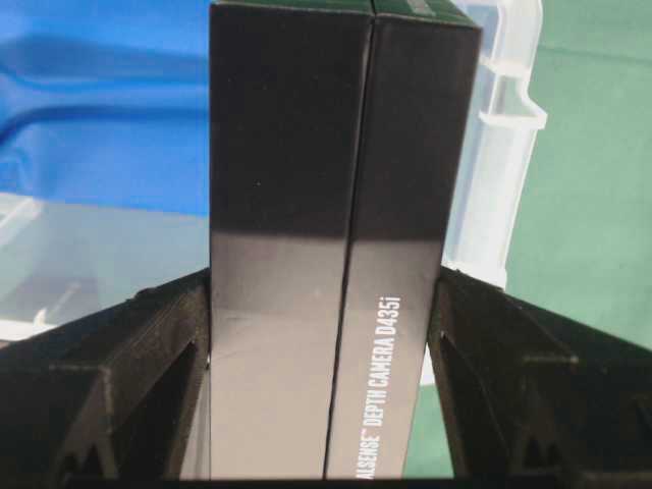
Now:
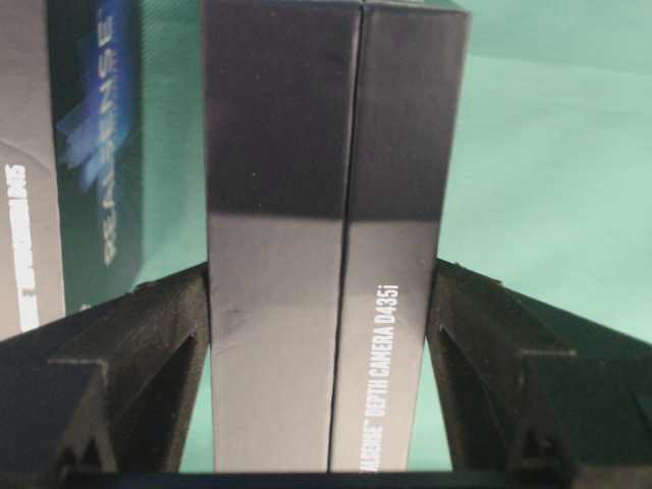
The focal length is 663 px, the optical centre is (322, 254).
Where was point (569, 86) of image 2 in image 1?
hidden
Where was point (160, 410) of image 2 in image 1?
on the gripper
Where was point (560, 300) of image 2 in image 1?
hidden
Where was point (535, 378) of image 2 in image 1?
on the gripper
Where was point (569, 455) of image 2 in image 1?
on the gripper
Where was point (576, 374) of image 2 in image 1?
on the gripper
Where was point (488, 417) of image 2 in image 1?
on the gripper
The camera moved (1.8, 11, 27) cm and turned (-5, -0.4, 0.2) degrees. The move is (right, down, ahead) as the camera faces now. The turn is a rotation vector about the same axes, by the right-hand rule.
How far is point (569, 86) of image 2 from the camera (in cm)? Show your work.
Match in image 1: hidden, so can't triangulate
Depth by eye ≈ 24.0 cm
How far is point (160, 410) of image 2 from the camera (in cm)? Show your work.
Match in image 1: it moves with the camera, so can't triangulate
Depth by eye ≈ 12.7 cm
